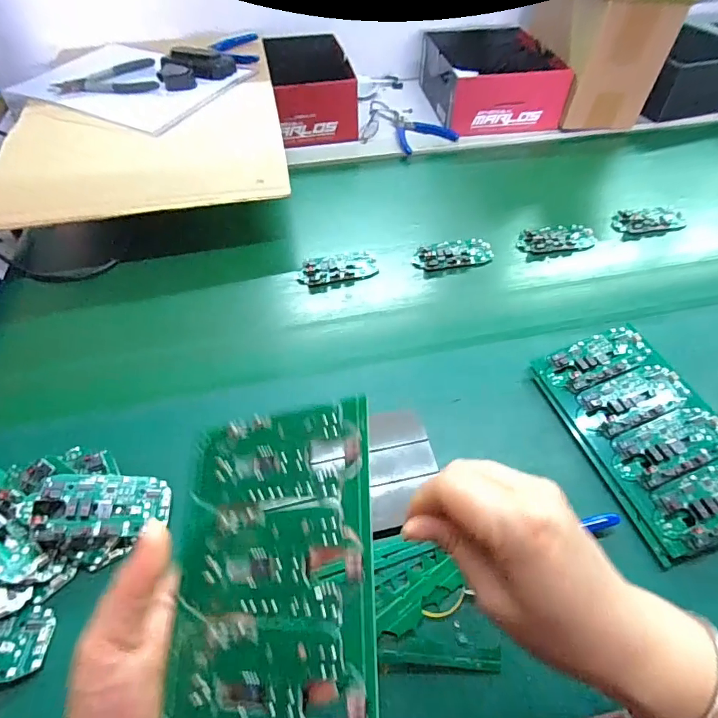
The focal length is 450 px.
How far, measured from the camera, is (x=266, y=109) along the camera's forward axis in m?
0.605

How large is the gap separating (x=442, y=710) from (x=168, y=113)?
2.281ft

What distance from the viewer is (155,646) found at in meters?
0.210

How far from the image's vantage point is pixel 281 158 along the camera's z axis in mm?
557

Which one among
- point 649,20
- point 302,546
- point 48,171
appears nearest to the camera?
point 302,546

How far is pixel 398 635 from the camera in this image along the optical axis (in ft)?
1.018

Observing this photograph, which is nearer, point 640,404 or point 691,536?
point 691,536

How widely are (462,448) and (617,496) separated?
12.7 cm

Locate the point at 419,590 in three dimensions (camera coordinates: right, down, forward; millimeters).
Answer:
(44, 166, 326)

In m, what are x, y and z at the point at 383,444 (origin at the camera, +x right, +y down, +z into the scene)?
(0.021, 0.073, 0.388)

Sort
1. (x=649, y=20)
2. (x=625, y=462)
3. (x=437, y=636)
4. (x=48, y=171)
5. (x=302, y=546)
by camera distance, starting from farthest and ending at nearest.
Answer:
1. (x=649, y=20)
2. (x=48, y=171)
3. (x=625, y=462)
4. (x=437, y=636)
5. (x=302, y=546)

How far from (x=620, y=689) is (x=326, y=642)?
130mm

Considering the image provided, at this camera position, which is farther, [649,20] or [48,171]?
[649,20]

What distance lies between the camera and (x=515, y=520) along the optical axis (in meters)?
0.194

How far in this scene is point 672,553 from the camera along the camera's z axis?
0.338 metres

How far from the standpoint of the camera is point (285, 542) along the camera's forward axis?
0.685ft

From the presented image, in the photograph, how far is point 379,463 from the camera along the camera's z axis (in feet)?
1.229

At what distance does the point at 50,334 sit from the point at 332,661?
49.5cm

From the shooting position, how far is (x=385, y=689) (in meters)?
0.293

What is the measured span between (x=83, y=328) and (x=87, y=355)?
0.111 ft

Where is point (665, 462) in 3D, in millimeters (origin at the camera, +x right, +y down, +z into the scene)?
(249, 84, 368)

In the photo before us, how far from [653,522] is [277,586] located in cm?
30.3

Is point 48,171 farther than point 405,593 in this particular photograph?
Yes
